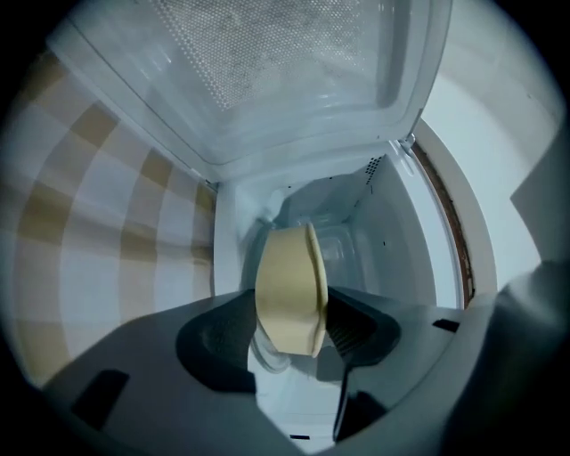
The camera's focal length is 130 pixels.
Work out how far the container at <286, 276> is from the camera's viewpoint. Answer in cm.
8.5 cm
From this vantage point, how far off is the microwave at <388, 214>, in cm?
15.2 cm
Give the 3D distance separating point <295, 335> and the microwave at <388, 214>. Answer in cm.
17.4 cm
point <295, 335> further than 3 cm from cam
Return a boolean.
true
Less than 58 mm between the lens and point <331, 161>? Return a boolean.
false
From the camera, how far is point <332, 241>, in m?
0.364 m
